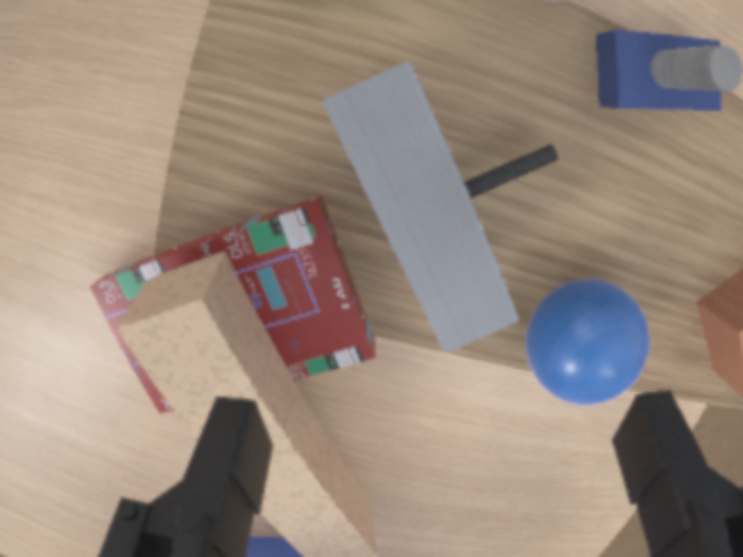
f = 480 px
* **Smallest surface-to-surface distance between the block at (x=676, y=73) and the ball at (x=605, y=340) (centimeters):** 8.7
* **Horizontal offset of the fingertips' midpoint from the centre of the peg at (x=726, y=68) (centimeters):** 16.3
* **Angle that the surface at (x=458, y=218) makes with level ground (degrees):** 0
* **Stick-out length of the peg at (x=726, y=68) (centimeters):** 4.8
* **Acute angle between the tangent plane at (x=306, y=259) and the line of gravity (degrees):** 90
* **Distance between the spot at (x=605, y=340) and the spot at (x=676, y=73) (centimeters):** 12.8
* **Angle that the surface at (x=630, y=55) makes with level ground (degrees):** 1
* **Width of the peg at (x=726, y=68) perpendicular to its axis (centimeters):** 2.0
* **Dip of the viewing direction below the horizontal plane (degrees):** 69
